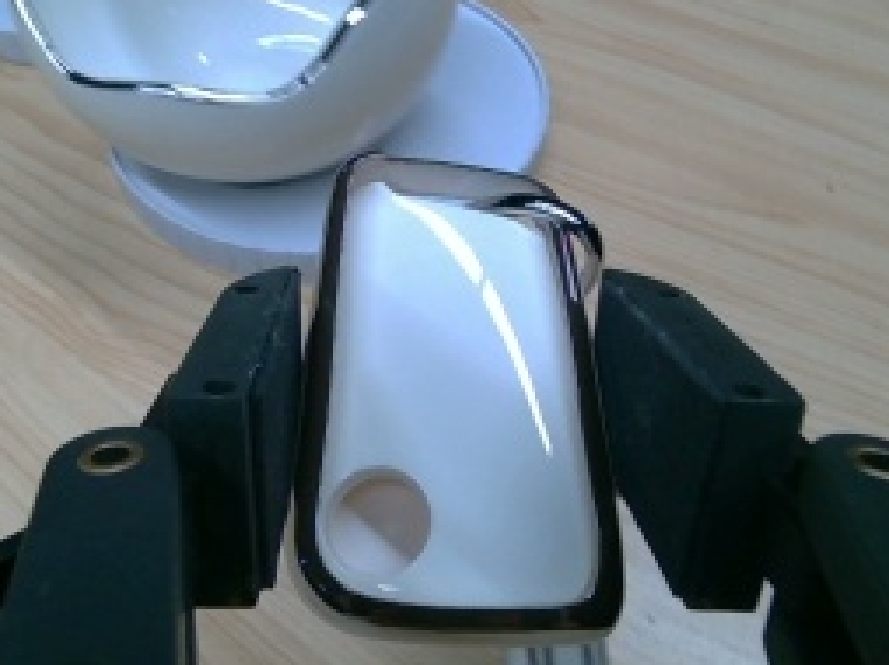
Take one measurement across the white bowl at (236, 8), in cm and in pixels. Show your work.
Actual size ≈ 12.0 cm
Edge pixels: (26, 33), (446, 33)
Size in the image = 446 - 26 = 420 px
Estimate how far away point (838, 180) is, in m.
0.28
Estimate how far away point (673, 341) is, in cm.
8.4
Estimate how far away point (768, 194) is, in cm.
27.6
